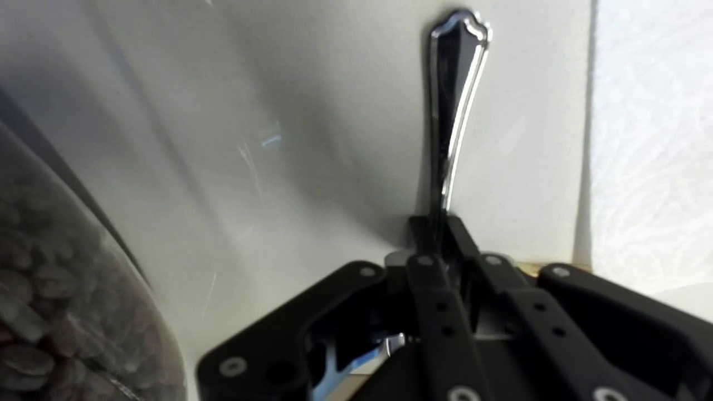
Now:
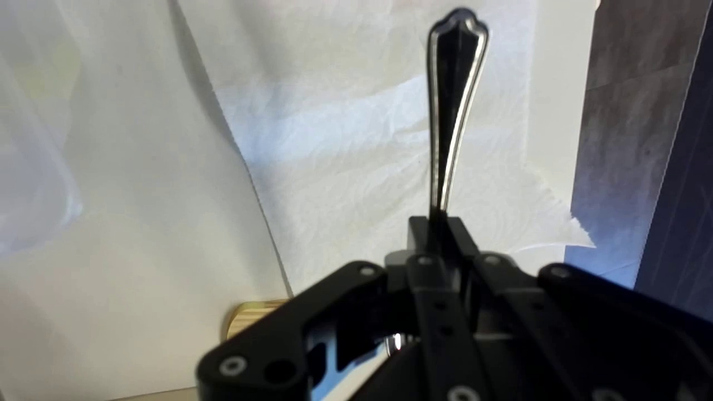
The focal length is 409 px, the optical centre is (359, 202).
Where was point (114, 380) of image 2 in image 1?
hidden
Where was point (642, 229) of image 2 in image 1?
out of view
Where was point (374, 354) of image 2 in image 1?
moved
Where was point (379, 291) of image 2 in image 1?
on the gripper
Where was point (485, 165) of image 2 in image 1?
out of view
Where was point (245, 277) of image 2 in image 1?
[519, 217]
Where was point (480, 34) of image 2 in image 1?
moved
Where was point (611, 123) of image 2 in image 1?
out of view
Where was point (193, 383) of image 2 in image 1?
on the gripper
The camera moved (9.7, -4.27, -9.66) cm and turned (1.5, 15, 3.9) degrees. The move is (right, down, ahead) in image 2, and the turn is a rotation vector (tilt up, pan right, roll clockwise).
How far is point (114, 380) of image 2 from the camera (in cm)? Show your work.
In image 1: hidden, so can't triangulate
Depth by eye ≈ 29.4 cm
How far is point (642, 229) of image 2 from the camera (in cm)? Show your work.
In image 1: out of view, so can't triangulate
Depth by eye ≈ 152.7 cm
